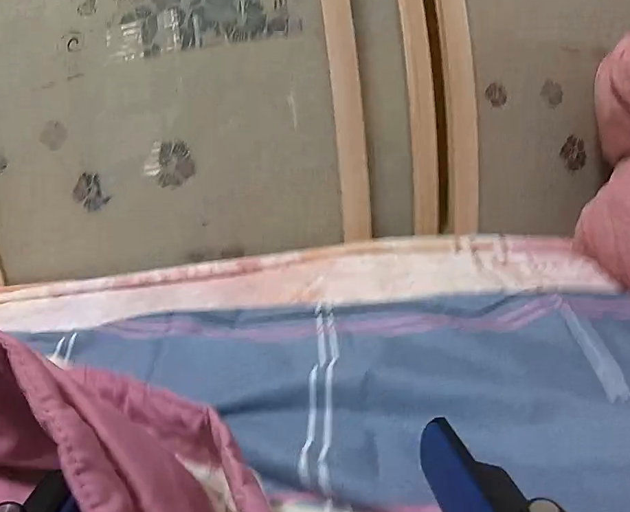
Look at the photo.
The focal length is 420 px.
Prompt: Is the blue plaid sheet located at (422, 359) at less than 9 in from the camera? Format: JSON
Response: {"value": false}

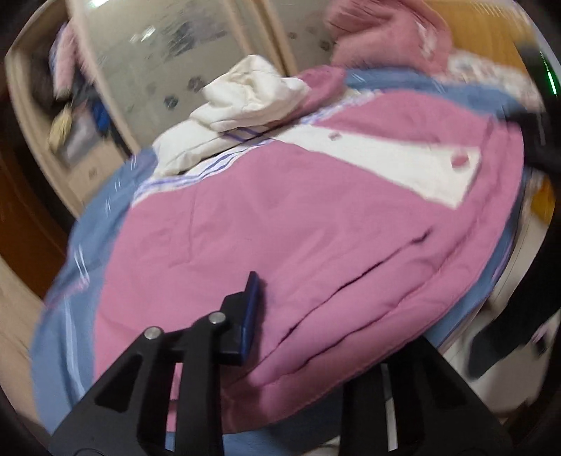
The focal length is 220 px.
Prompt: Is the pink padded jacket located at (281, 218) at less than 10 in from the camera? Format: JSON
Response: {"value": true}

